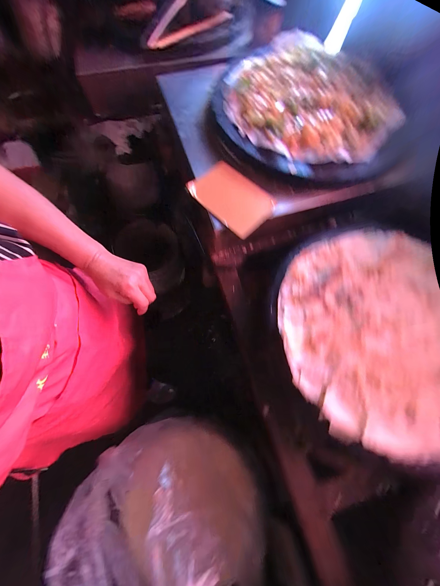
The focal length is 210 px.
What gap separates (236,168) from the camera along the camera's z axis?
396 mm

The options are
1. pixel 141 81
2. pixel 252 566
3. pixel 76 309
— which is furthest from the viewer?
pixel 141 81

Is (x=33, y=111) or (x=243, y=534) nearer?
(x=243, y=534)

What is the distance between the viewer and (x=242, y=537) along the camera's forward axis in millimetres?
435

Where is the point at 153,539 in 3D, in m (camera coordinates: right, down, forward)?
(-0.100, 0.373, 0.320)

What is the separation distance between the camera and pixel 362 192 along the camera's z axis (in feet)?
1.297

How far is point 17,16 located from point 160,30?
3.815 feet

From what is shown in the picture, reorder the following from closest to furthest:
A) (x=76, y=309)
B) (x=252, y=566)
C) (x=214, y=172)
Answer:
1. (x=76, y=309)
2. (x=214, y=172)
3. (x=252, y=566)

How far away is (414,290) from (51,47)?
1748 millimetres

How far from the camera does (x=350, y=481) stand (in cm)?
31.9

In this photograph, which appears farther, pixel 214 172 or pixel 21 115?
pixel 21 115

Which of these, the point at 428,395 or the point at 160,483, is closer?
the point at 428,395

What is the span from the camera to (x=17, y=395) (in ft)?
0.622

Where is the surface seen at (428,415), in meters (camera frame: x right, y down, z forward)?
(0.270, 0.159, 0.274)

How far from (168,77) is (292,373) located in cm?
72.6

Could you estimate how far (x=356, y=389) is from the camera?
0.938ft

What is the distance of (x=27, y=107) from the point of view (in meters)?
0.860

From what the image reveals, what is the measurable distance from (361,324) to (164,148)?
0.690 m

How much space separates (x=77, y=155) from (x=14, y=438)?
3.841 ft

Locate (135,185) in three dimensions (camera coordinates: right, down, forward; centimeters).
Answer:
(-40.6, -51.7, 101.7)

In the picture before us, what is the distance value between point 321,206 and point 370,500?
0.468m

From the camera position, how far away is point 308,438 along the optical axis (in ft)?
1.121

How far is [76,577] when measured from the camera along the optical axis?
443mm
